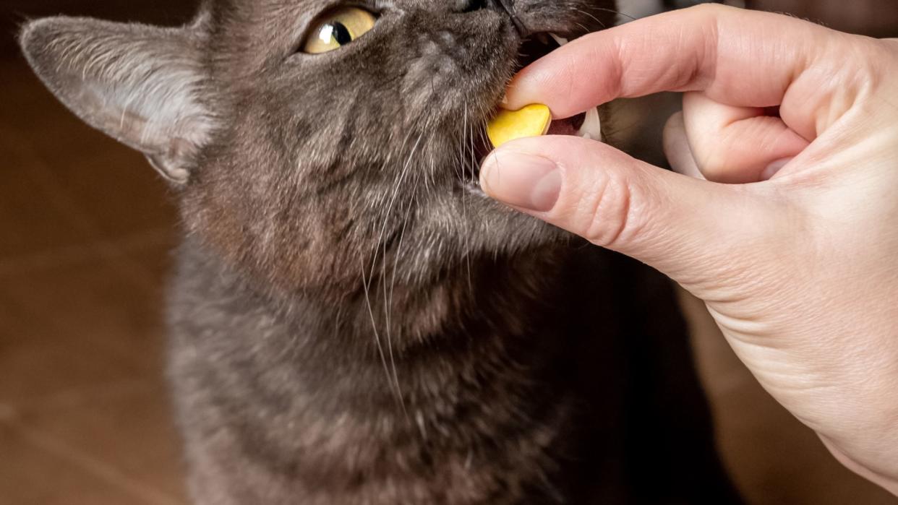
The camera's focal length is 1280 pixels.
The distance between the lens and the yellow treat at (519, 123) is 26.5 cm.
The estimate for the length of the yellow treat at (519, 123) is 1.4 cm.
